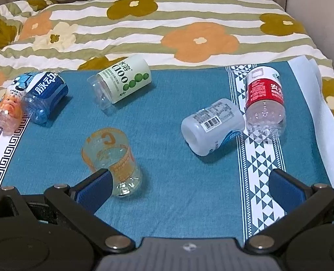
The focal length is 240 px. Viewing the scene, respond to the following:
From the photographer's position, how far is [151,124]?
1.342 feet

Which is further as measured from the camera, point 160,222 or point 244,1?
point 244,1

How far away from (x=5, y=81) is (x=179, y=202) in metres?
0.968

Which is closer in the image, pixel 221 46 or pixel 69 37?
pixel 221 46

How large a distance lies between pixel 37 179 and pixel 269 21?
3.445ft

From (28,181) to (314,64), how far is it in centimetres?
58.4

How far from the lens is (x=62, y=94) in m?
0.442

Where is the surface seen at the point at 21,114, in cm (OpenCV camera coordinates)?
(-29.1, -3.6, 42.6)

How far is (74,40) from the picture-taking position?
3.288 feet

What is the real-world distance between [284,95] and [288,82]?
42 mm

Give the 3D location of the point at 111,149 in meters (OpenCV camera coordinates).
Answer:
(-0.072, 0.018, 0.311)

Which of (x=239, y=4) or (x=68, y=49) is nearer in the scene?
(x=68, y=49)

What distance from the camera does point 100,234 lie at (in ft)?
0.213

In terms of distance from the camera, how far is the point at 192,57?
2.687 feet

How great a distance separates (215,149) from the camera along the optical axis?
33.6 centimetres

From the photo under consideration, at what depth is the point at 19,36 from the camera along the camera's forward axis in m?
1.124

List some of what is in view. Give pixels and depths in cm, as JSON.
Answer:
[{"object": "soft floral quilt", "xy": [153, 27], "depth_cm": 96.3}]

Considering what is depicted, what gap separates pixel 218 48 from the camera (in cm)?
83.8
